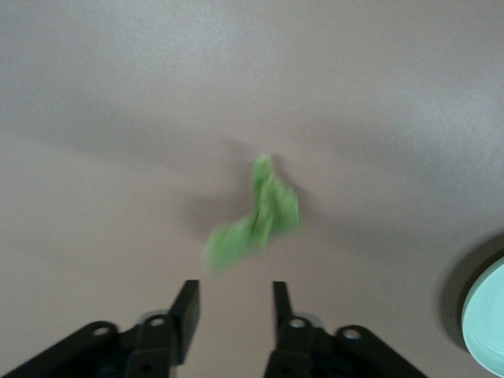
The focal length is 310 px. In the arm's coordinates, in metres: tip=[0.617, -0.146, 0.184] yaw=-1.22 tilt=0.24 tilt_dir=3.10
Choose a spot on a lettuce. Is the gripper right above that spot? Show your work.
Lettuce: at (259, 213)
Spot straight below the gripper: (259, 200)
Offset right in the image ≈ -0.001 m
Offset up in the image ≈ -0.018 m
Image right, in the arm's axes = (cos(yaw), sin(yaw)) = (cos(-1.22), sin(-1.22)) = (0.344, -0.939)
Image up, in the arm's axes = (-sin(yaw), cos(yaw)) = (0.939, 0.344)
Move = offset right × image right + offset up × image up = -0.001 × (0.344, -0.939) + (-0.018) × (0.939, 0.344) = (-0.017, -0.005) m
Target = tip + move = (0.617, -0.146) + (-0.017, -0.005) = (0.600, -0.151) m
Length of the move = √((-0.017)² + (-0.005)²) = 0.018 m
Lined up (within 0.02 m)? 0.018 < 0.02, so yes
